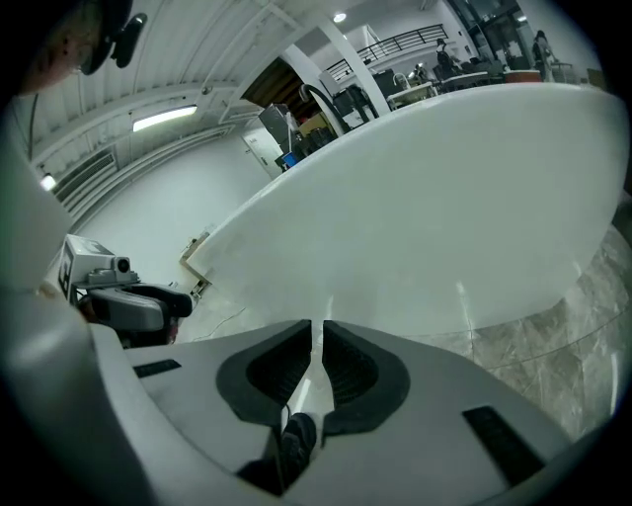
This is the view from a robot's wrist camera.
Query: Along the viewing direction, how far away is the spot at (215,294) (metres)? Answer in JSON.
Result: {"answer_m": 1.77}
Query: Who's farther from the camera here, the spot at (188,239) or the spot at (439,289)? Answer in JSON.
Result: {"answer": "spot at (188,239)"}
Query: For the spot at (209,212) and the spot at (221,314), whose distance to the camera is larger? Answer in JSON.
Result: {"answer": "spot at (209,212)"}
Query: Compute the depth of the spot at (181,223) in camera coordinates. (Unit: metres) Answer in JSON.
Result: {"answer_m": 2.44}
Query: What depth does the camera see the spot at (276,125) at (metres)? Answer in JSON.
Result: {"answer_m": 2.68}
